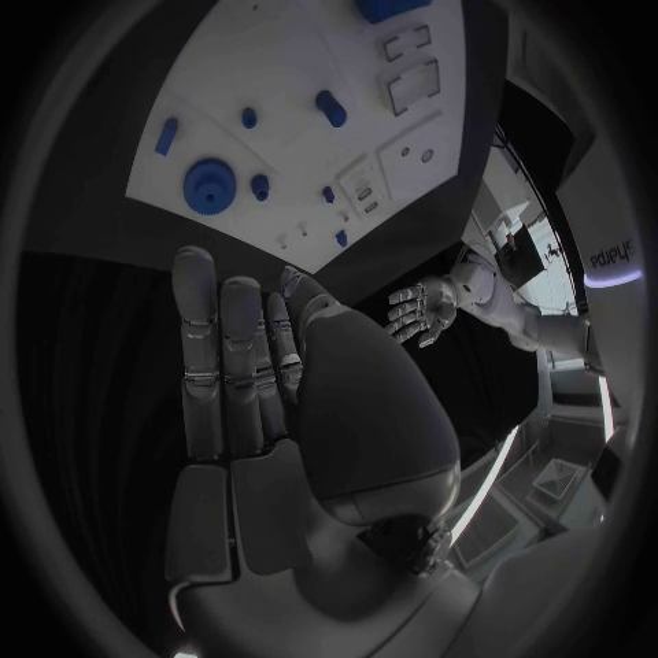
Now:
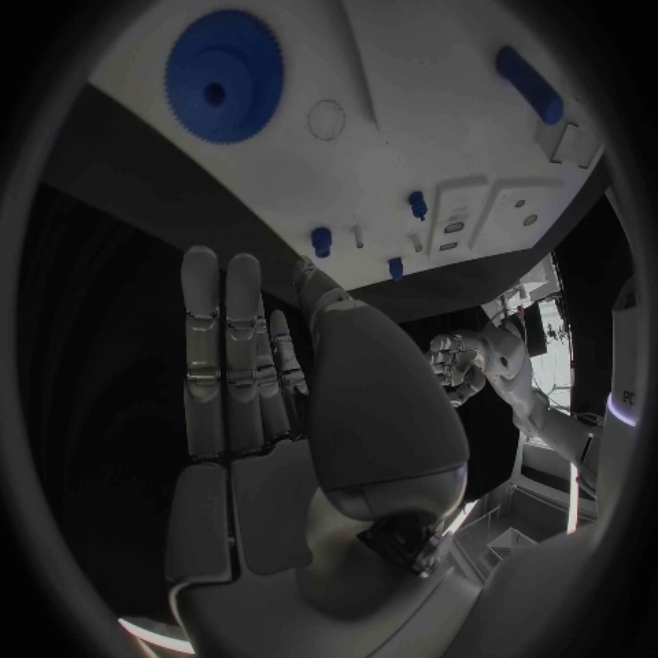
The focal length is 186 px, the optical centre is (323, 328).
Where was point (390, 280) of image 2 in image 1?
[346, 250]
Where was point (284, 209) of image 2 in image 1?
[254, 232]
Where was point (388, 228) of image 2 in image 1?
[321, 215]
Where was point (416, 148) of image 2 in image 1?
[309, 169]
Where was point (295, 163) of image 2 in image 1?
[252, 208]
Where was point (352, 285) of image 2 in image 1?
[318, 266]
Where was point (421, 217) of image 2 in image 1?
[330, 201]
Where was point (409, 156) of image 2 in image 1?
[308, 174]
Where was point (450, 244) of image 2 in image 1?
[371, 205]
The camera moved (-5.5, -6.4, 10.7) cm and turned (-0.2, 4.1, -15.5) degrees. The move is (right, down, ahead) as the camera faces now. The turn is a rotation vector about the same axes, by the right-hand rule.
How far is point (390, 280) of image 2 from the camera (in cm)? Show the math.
Same point in image 1: (346, 250)
Lens distortion: too large to triangulate
Depth: about 32.0 cm
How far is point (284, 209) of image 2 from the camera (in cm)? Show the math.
Same point in image 1: (254, 232)
Lens distortion: too large to triangulate
Depth: about 15.2 cm
